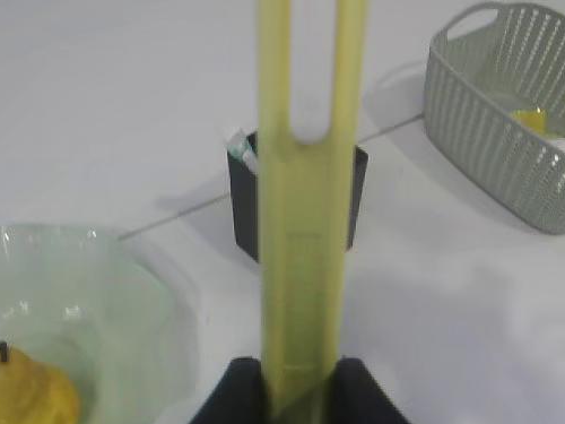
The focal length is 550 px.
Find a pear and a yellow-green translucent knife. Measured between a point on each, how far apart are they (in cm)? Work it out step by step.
Pear: at (12, 412), depth ≈ 31.7 cm
Yellow-green translucent knife: at (304, 183), depth ≈ 8.9 cm
Difference in the image plane ≈ 18.7 cm
Depth difference = 31.7 − 8.9 = 22.8 cm
Total distance = √(difference in the image plane² + depth difference²) = √(18.7² + 22.8²) = 29.5 cm
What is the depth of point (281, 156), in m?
0.086
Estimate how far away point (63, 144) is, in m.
0.543
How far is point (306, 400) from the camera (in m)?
0.108
